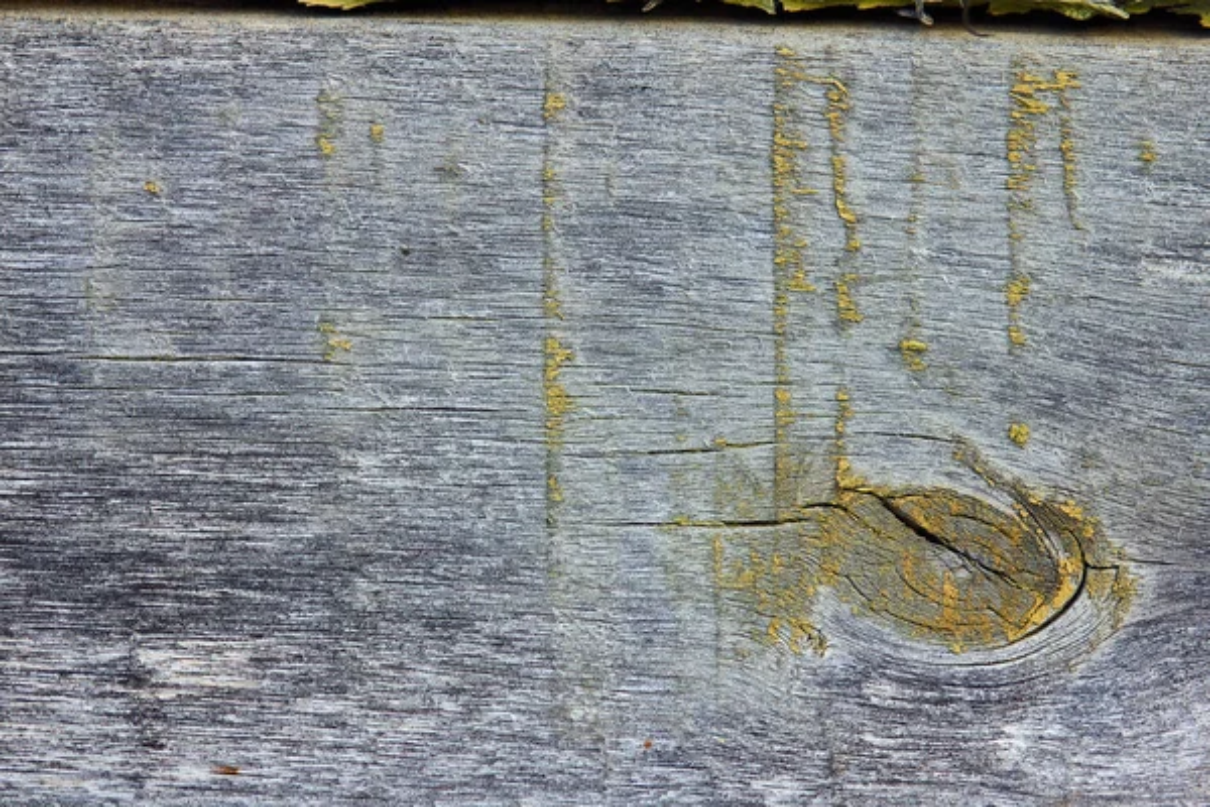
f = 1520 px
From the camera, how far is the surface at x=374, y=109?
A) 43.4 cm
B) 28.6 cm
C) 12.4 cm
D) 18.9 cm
B) 28.6 cm
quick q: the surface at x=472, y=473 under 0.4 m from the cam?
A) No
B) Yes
B) Yes
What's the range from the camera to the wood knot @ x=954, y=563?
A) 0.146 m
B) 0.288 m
B) 0.288 m
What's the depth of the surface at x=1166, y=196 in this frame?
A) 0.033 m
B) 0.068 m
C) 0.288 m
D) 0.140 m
C) 0.288 m
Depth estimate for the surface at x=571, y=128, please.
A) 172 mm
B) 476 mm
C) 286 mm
C) 286 mm
